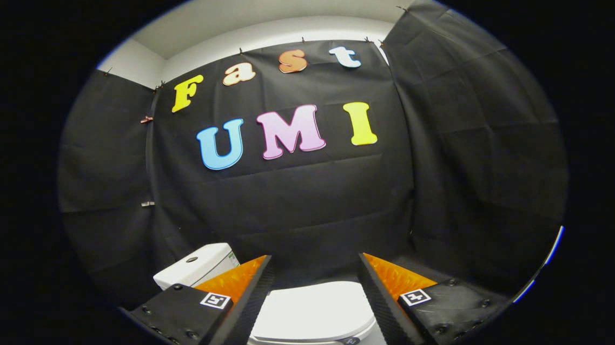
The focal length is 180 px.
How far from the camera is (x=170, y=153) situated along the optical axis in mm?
994

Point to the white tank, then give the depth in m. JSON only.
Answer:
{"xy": [194, 264], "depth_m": 0.371}

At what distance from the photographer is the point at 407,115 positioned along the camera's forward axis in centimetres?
93.1

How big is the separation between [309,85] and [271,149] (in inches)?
21.67

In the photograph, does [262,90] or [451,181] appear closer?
[451,181]

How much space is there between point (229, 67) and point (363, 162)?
139.0 centimetres

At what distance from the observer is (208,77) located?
113.3 cm

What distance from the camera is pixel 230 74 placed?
44.14 inches

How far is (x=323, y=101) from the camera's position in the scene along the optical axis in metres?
0.993

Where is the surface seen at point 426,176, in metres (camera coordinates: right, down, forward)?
(0.660, 0.016, 0.829)

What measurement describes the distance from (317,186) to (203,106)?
106.2 centimetres

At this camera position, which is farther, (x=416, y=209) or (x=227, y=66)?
(x=227, y=66)

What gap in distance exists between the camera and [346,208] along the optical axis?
2.977ft

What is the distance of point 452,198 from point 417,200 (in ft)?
0.790

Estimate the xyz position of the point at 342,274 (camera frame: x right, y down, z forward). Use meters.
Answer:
(0.206, 0.699, 0.886)

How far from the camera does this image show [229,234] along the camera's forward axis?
3.047 feet

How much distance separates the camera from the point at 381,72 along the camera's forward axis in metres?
1.020

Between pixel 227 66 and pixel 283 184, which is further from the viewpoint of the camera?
pixel 227 66
